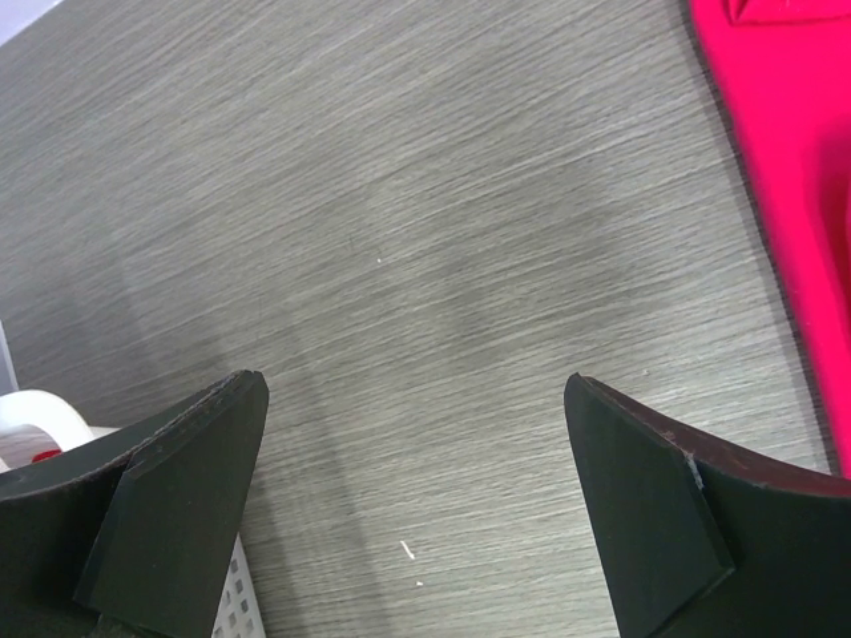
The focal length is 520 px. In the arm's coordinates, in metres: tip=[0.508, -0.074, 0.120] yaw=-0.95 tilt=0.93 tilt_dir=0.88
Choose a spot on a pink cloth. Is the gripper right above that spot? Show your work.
Pink cloth: at (778, 53)
Spot straight below the gripper: (489, 361)
Gap right in the image ≈ 0.116 m
Gap up in the image ≈ 0.119 m
Image right, in the arm's axes = (cos(yaw), sin(yaw)) = (cos(-0.95), sin(-0.95)) = (0.582, -0.813)
Image up, in the arm's axes = (-sin(yaw), cos(yaw)) = (0.813, 0.582)
Move = gap right × image right + gap up × image up = 0.116 × (0.582, -0.813) + 0.119 × (0.813, 0.582) = (0.164, -0.025) m
New position = tip + move = (0.508, -0.074) + (0.164, -0.025) = (0.672, -0.099) m
Distance to move = √(0.164² + (-0.025)²) = 0.166 m
Lined up (within 0.02 m)? 0.166 ≥ 0.02, so no
